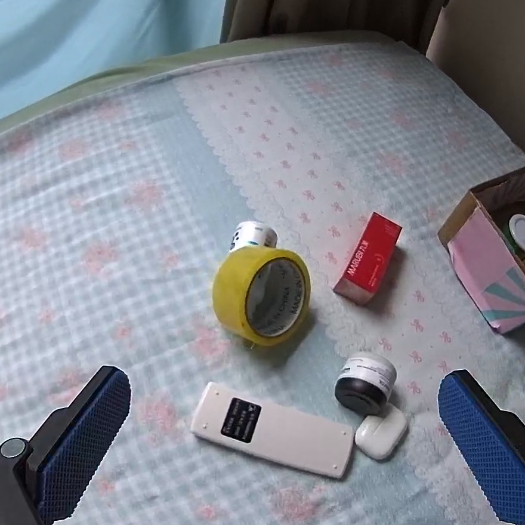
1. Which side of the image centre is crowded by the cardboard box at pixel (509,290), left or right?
right
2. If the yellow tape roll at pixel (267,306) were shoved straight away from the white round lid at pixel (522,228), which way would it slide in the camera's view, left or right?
left
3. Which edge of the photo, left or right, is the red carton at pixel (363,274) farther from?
left
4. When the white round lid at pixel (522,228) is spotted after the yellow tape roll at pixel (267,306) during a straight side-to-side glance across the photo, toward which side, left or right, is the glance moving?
right
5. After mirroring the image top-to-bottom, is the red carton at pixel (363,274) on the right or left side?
right
